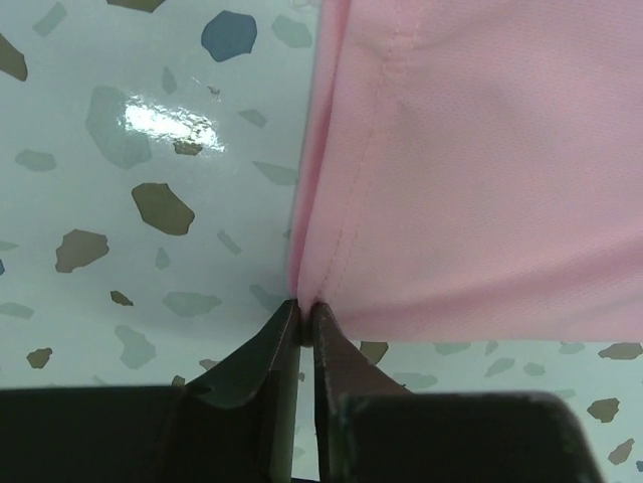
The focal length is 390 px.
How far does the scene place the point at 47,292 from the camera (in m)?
0.14

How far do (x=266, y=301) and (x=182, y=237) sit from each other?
39mm

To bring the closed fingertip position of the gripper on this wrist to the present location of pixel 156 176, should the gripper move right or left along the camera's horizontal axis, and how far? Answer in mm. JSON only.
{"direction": "left", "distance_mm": 47}

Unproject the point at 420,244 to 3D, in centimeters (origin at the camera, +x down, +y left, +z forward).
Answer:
(0.0, -3.3, 14.2)

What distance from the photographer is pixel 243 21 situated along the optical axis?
107 millimetres

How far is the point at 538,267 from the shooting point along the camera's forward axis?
149mm

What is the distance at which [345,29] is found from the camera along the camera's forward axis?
110 millimetres

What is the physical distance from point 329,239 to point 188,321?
6.4cm

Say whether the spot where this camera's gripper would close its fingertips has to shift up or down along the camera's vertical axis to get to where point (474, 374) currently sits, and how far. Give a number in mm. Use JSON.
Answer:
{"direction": "down", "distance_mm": 34}

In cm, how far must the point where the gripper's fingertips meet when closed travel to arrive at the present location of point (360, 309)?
2.1

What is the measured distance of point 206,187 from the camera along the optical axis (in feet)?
0.42

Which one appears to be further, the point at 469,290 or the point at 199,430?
the point at 469,290

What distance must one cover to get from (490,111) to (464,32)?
2.5 cm

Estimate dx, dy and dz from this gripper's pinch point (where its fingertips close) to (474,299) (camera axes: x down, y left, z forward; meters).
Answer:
(-0.003, -0.066, 0.006)

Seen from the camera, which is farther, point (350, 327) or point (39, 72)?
point (350, 327)

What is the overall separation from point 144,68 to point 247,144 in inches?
1.38

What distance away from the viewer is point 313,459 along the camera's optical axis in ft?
0.18

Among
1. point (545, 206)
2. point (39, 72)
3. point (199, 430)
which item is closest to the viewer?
point (199, 430)

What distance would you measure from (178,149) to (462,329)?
0.13 metres

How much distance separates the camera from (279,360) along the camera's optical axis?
0.297 ft

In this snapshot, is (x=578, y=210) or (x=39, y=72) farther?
(x=578, y=210)

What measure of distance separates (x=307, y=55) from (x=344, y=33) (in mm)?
12

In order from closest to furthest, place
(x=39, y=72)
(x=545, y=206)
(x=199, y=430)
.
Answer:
(x=199, y=430) → (x=39, y=72) → (x=545, y=206)

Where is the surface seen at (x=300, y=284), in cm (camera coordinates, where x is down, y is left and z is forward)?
(1.5, 1.0, 14.5)

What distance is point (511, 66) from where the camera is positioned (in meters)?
0.12

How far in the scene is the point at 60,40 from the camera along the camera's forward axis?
0.348 feet

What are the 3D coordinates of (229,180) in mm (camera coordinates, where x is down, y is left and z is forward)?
(-21, 32, 127)
